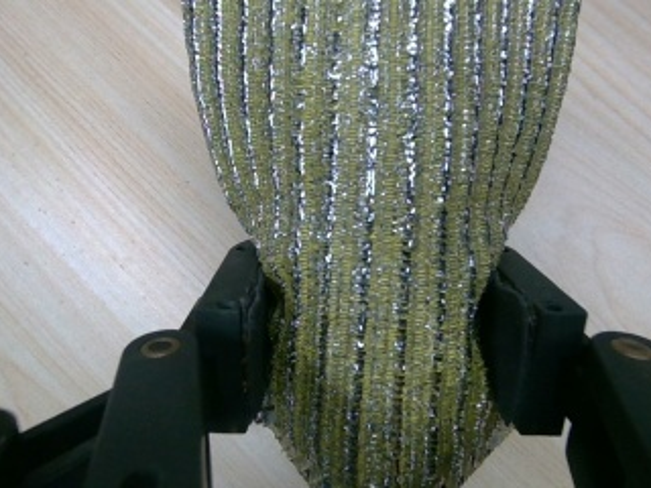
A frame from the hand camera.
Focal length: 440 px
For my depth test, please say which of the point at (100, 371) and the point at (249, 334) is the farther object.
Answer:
The point at (100, 371)
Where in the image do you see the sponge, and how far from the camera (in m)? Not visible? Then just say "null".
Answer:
(377, 153), 0.071 metres
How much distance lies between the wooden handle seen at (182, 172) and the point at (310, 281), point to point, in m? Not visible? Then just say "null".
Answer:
null
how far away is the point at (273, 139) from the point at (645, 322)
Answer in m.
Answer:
0.158 metres
